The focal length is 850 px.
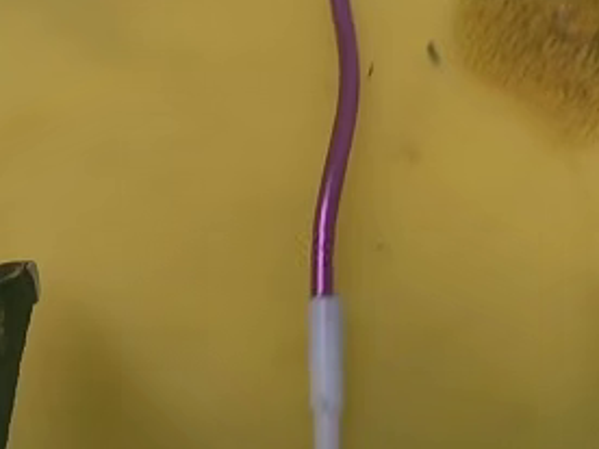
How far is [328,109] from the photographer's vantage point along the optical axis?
128 millimetres

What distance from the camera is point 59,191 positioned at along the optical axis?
0.12 meters

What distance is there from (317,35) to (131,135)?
3.3 cm

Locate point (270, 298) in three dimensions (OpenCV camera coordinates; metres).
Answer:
(-0.004, 0.010, 0.117)

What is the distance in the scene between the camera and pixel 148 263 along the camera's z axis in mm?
117

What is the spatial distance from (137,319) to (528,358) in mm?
54

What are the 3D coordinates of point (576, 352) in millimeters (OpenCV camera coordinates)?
(38, 18, 119)

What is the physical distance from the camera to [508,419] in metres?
0.11

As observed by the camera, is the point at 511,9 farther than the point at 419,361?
Yes

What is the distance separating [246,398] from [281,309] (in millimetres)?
13

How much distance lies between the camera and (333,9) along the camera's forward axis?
5.16 inches

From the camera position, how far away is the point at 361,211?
123mm

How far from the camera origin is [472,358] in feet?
0.38

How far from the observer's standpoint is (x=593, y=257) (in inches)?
4.88

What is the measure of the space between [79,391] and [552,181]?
7.4cm

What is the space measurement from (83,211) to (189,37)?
0.03m

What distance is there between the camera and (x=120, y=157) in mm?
122

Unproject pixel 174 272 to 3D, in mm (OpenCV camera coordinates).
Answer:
(-18, 7, 117)

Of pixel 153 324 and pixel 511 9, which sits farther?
pixel 511 9

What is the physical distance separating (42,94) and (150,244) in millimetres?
29
